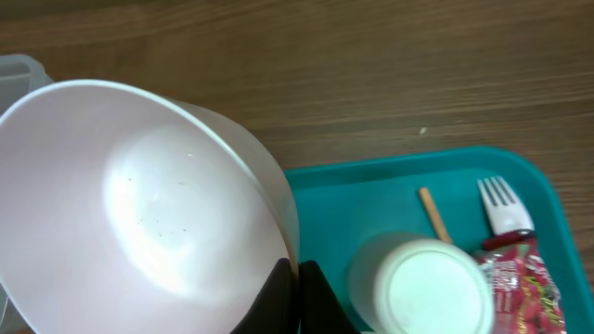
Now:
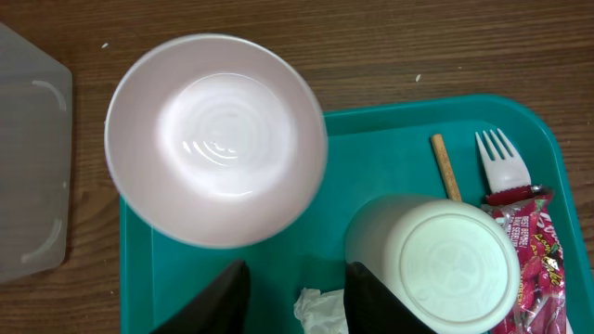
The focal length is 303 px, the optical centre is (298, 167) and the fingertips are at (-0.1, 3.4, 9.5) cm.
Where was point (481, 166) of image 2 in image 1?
[484, 211]
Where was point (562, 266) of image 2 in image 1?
[560, 306]
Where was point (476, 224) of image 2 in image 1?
[455, 262]
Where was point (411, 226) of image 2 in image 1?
[394, 263]
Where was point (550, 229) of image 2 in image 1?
[543, 271]
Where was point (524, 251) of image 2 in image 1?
[516, 293]
